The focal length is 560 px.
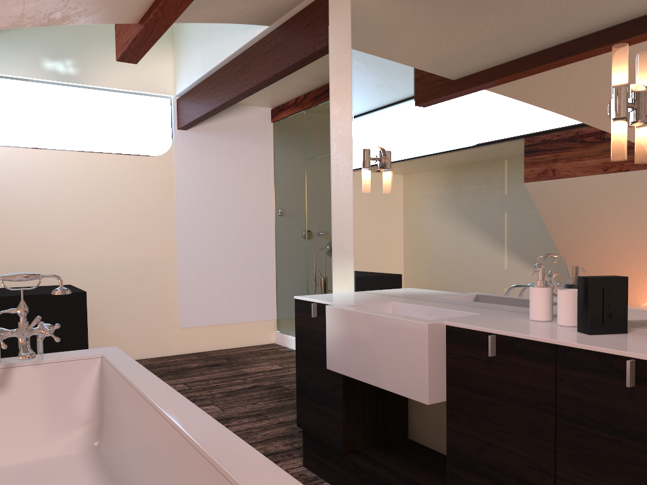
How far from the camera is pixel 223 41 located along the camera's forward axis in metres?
4.37

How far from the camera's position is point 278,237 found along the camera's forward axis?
233 inches

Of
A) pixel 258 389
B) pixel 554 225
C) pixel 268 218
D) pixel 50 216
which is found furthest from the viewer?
pixel 268 218

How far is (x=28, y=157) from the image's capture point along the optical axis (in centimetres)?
476

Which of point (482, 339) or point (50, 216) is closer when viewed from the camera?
point (482, 339)

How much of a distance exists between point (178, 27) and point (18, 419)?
4.23 meters

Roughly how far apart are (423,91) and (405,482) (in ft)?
5.30

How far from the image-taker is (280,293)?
595 cm

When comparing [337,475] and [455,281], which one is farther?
[337,475]

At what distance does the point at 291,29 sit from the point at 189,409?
8.78ft

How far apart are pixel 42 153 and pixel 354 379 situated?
12.4 ft

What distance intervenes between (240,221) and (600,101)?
4387 mm

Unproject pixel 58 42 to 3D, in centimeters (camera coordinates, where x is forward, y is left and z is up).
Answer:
(489, 232, 194)

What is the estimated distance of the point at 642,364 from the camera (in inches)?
51.3

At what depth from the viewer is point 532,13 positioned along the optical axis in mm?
1965

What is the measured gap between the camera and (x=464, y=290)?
226 centimetres

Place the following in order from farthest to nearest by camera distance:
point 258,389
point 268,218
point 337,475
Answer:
point 268,218 → point 258,389 → point 337,475

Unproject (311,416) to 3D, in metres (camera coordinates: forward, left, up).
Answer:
(2.64, 0.06, -0.72)

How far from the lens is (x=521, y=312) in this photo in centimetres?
202

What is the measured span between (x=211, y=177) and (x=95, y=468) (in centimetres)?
390

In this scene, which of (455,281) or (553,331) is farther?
(455,281)

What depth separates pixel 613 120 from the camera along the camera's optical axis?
163 cm

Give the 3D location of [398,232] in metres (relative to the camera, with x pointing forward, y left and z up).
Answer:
(2.60, -0.35, 0.15)
